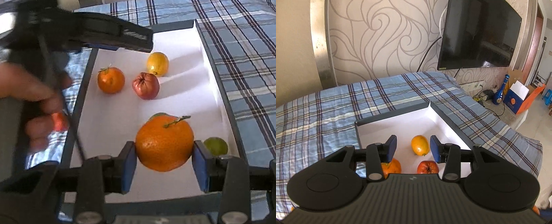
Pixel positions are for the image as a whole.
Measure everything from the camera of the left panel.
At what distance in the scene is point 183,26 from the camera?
39.0cm

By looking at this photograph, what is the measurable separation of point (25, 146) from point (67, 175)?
0.101 m

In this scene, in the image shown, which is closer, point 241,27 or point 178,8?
point 241,27

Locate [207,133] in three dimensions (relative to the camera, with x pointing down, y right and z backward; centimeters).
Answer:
(2.5, 7.7, -27.0)

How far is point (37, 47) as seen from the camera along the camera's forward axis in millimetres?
166

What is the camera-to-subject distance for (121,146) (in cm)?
28.2

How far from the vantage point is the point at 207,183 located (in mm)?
96

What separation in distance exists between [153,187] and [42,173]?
0.176 metres

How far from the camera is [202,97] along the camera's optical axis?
12.20 inches

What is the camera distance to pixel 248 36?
1.275 ft

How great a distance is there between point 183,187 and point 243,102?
0.133m

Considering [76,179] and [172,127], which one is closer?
[76,179]

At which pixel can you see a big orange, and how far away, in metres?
[164, 143], 0.127 metres

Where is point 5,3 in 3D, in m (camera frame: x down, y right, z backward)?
(-0.071, -0.093, -0.141)

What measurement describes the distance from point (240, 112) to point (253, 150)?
56 millimetres

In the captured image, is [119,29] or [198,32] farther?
[198,32]

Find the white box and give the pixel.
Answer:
[207,68]

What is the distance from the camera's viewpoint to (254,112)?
272mm

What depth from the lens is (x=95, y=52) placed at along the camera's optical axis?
15.29 inches
